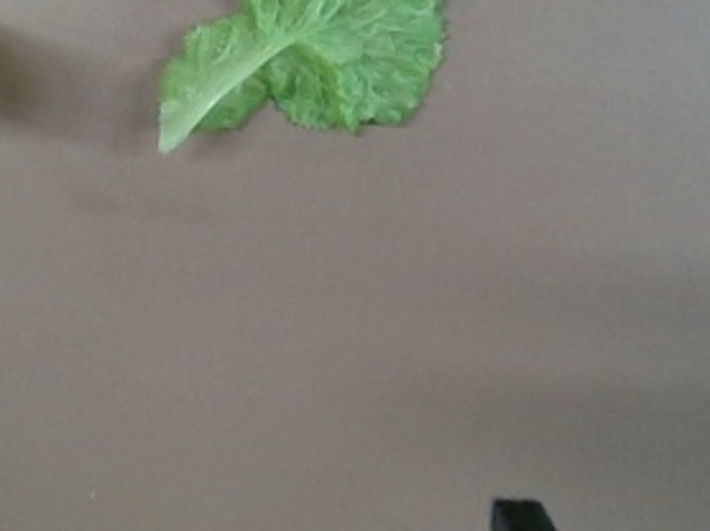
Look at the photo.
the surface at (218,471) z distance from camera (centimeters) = 59.5
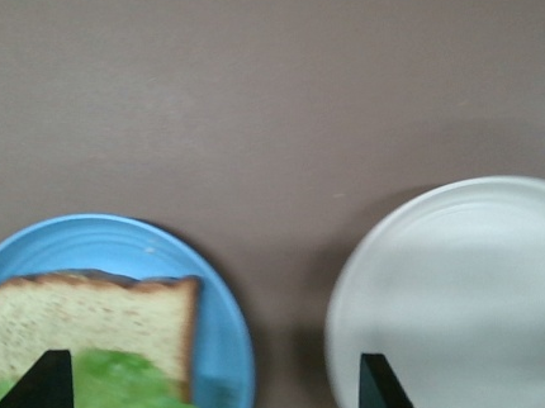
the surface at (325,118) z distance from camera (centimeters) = 32.0
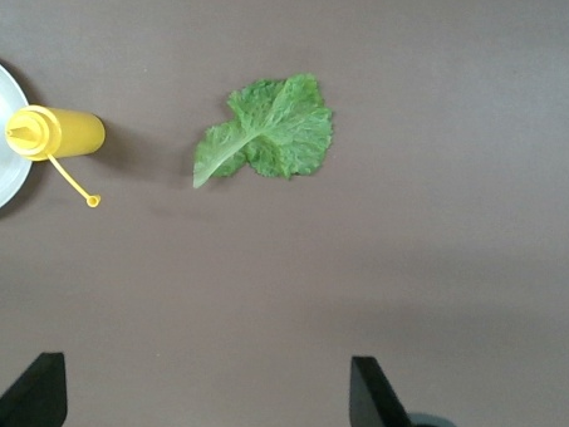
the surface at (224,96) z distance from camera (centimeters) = 54.0
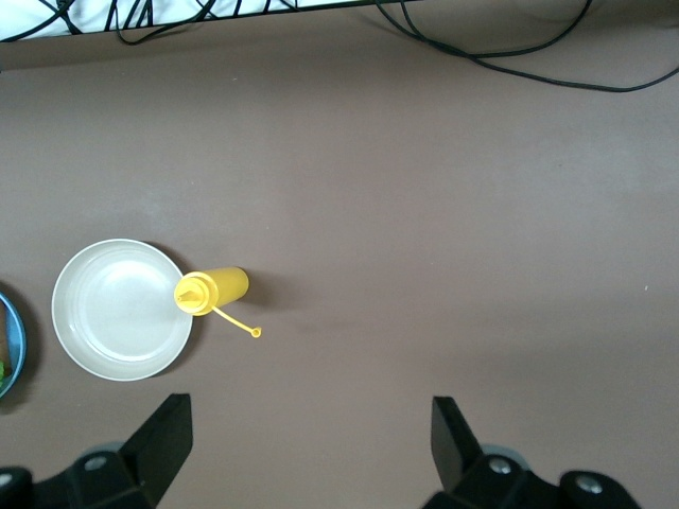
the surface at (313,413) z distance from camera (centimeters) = 58.6
